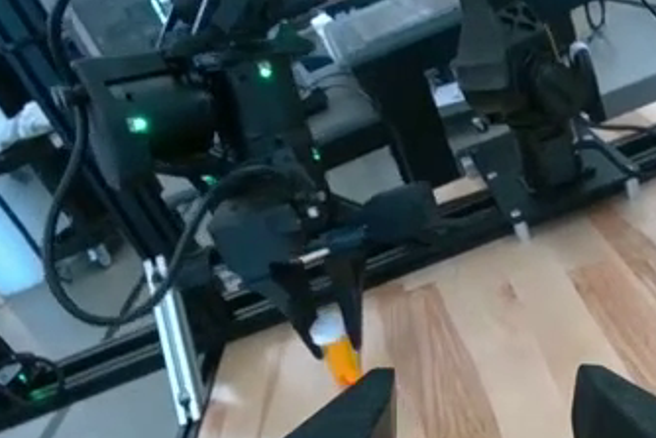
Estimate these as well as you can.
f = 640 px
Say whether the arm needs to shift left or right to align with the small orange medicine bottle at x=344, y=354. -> Left
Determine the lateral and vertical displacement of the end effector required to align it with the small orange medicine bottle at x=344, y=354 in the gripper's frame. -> 6.9 cm to the left, then 15.1 cm down
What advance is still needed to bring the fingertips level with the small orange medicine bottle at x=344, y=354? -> 31.5 cm
